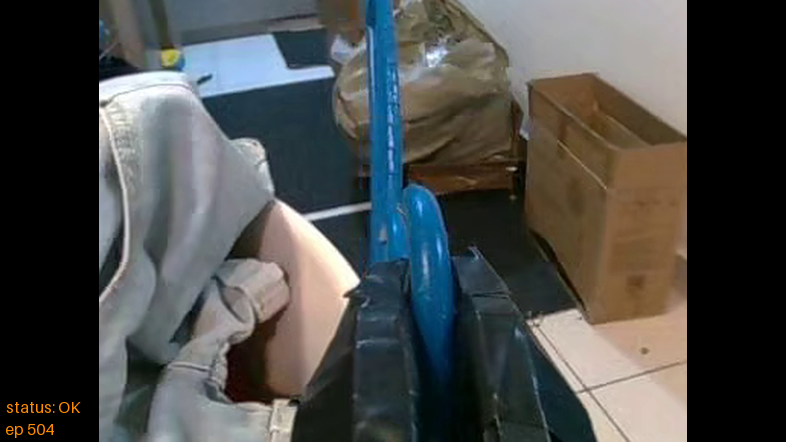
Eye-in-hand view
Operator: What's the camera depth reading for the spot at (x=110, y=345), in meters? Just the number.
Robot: 0.205
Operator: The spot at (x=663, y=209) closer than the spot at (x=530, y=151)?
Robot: yep
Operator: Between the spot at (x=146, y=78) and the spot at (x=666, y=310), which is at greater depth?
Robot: spot at (x=666, y=310)
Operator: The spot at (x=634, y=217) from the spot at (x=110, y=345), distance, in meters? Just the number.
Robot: 1.080
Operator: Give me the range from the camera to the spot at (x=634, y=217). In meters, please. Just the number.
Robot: 1.144
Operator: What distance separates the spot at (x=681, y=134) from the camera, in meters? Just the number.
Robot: 1.151
